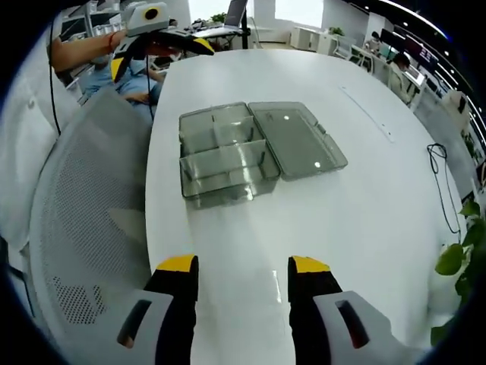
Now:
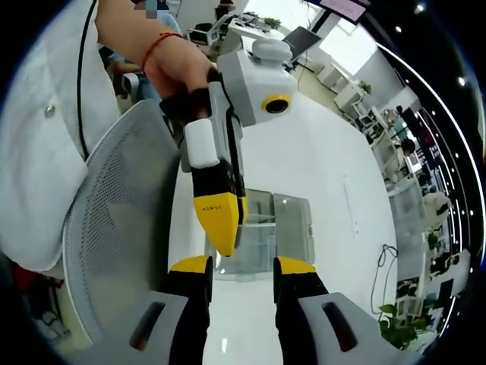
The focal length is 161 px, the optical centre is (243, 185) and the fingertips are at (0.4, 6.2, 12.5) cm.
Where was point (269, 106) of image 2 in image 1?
[147, 15]
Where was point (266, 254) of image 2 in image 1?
[269, 168]
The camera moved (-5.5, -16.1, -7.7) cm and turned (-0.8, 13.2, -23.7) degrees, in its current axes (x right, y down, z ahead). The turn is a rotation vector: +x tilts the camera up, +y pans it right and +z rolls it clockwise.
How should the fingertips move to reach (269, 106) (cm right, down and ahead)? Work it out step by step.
In image 1: (147, 15)
Lens distortion: too large to triangulate
Estimated depth ≈ 13.4 cm
Right of the camera ≈ 2.4 cm
Down from the camera ≈ -7.3 cm
Offset = (right, down, depth) − fingertips = (2.4, -7.3, 13.4) − (0.4, 6.2, 12.5) = (2.0, -13.5, 0.9) cm
Between the fingers? no
